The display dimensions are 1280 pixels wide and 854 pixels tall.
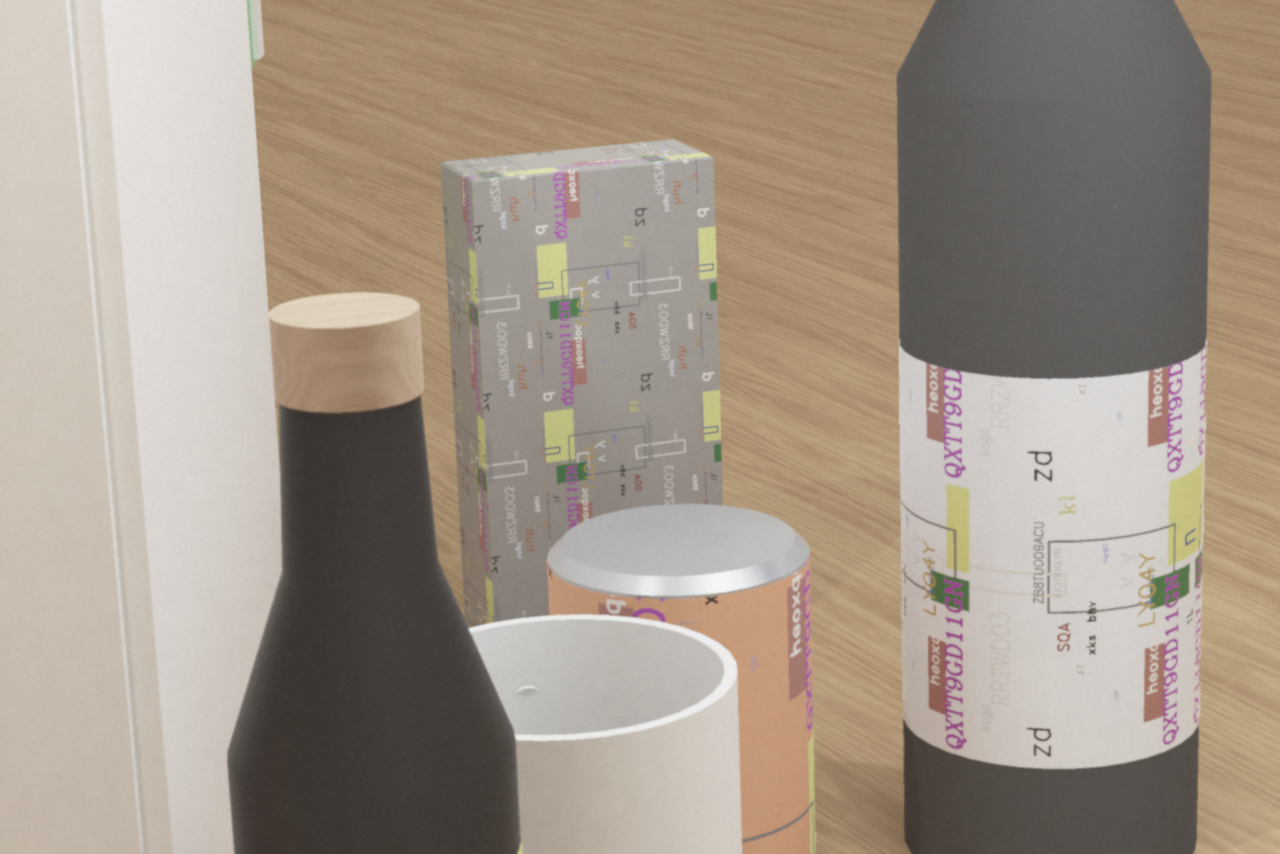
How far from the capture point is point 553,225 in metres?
0.971

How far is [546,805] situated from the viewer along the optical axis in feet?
2.238

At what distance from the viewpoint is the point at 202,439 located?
811 millimetres

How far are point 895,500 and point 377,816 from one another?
660 mm

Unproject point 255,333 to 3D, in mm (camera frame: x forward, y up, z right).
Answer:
(903, 29, -119)

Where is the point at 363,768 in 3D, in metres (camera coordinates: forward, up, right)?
(0.580, -0.068, -0.055)

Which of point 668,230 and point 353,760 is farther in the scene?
point 668,230

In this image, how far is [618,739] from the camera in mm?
680

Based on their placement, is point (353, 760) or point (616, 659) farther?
point (616, 659)

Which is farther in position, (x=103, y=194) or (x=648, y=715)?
(x=648, y=715)

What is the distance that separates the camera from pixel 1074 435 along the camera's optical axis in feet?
2.654

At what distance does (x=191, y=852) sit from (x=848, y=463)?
1.790ft

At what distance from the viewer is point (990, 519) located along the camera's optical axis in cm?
82.2

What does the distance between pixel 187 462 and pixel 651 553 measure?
130 millimetres

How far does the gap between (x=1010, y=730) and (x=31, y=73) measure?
334 millimetres

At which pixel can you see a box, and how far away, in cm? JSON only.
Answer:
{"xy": [577, 351], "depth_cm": 98.5}

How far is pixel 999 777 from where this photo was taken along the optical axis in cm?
84.2

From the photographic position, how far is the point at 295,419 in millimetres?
579
